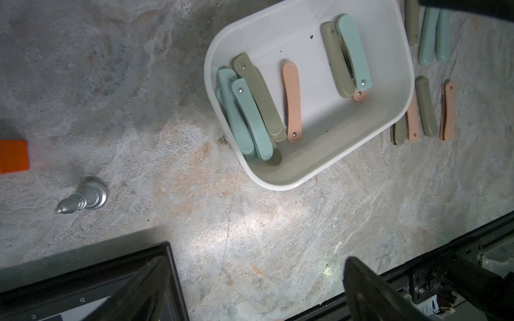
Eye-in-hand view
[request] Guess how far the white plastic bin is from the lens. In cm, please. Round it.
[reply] About 27 cm
